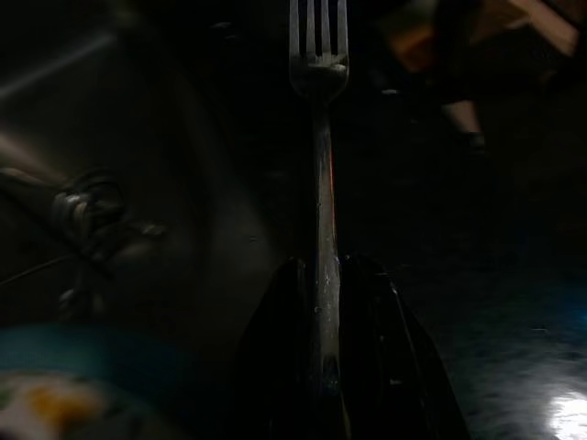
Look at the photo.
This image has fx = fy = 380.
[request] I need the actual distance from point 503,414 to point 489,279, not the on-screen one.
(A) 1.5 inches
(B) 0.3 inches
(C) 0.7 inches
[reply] A
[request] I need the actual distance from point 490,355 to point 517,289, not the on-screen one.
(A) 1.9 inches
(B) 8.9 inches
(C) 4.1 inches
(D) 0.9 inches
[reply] D
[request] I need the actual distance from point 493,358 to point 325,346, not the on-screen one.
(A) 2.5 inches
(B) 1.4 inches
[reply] A
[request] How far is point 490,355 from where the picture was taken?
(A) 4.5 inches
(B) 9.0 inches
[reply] A
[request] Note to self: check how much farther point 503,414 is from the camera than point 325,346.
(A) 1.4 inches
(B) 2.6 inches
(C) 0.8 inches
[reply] C
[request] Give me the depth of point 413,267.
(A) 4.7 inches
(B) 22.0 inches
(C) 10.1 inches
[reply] A
